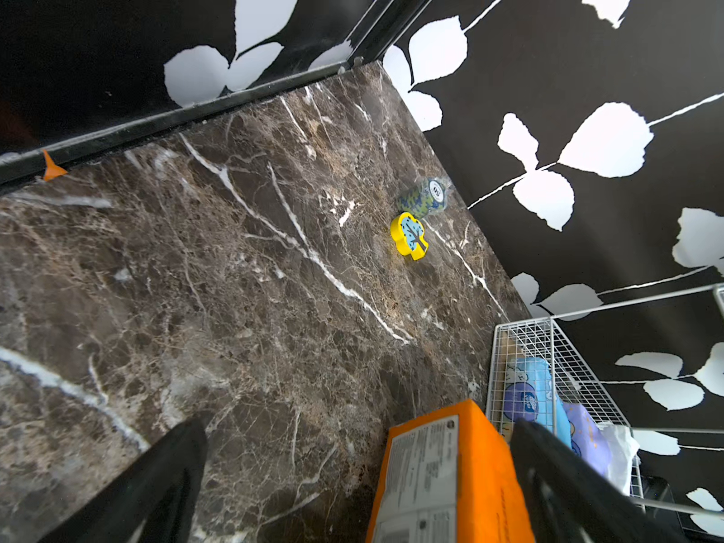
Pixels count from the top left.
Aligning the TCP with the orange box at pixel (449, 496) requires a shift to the right.
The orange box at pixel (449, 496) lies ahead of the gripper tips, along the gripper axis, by 5 cm.
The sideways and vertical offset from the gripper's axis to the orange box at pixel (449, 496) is 5 cm right and 12 cm down.
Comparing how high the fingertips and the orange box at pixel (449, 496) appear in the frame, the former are higher.
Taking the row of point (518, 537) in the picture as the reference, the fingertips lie above it.
